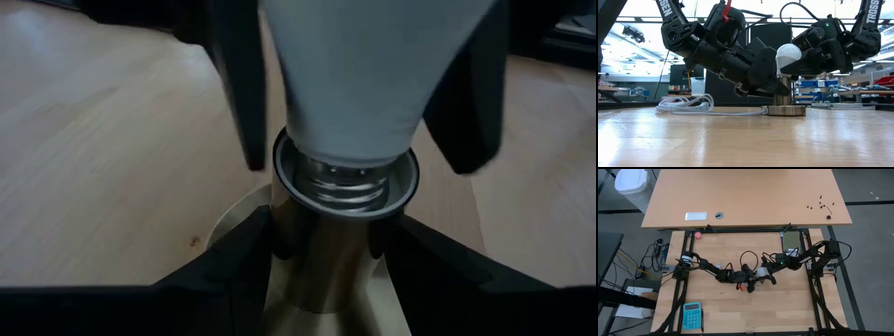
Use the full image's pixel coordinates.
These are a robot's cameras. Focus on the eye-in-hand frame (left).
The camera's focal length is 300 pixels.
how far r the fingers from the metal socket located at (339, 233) ~30 mm
